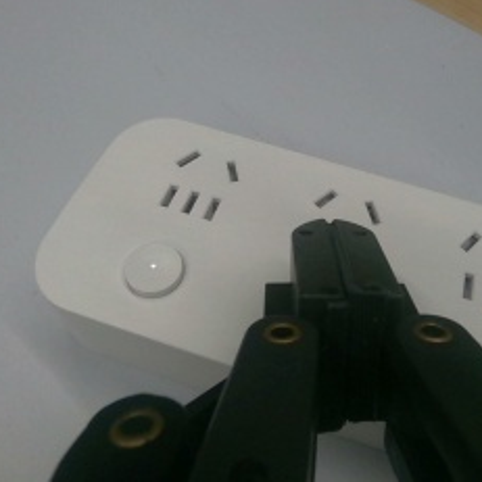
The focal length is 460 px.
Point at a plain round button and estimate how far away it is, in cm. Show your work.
Pixel: (155, 261)
Edges: (124, 271), (182, 271)
Span in pixels = 182 - 124 = 58 px
Physical span ~ 1.4 cm
Distance from the camera = focal length * physical span / span in pixels = 460 * 1.4 / 58 = 11.1 cm
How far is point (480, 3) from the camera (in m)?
0.277
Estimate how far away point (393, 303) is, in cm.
7.5
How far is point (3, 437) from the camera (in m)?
0.119
